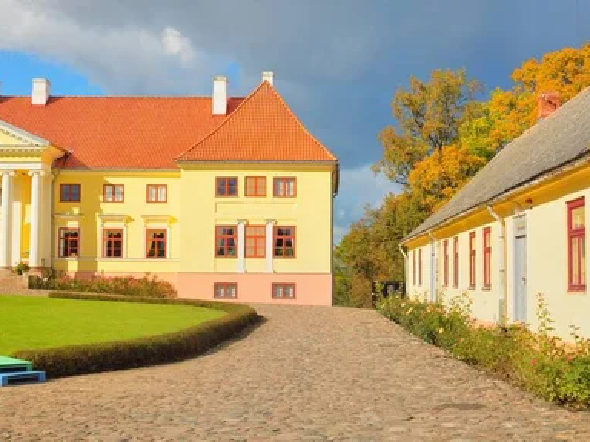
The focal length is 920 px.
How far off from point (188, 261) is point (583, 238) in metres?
28.8

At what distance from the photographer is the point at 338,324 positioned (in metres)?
26.8

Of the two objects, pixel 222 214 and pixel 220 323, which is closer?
pixel 220 323

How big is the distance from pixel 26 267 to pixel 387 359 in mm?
29011

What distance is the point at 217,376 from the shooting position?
14067mm

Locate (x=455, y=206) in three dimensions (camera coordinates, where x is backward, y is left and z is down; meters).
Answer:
(-26.26, -4.62, -0.42)

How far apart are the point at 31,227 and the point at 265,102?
12396 mm

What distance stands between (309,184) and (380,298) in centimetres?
902

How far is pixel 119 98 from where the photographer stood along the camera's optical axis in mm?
49462

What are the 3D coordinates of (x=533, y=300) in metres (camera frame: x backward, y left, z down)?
(-16.51, -4.33, 1.43)

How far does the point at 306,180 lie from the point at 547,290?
26.1m

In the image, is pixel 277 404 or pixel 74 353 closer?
pixel 277 404

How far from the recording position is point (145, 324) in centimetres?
2282

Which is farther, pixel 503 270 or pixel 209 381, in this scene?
pixel 503 270

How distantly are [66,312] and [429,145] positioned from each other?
25.7m

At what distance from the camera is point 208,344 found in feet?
64.3

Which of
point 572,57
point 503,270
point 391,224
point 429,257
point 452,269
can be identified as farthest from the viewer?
point 391,224

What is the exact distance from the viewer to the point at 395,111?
4802cm

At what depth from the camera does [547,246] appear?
15.3 metres

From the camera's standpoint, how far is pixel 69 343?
17771mm

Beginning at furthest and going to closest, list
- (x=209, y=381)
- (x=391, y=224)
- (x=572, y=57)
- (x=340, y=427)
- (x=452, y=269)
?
(x=391, y=224) → (x=572, y=57) → (x=452, y=269) → (x=209, y=381) → (x=340, y=427)

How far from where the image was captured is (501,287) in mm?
18921

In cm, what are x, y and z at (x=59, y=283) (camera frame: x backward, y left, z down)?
(-4022, 1032, 272)
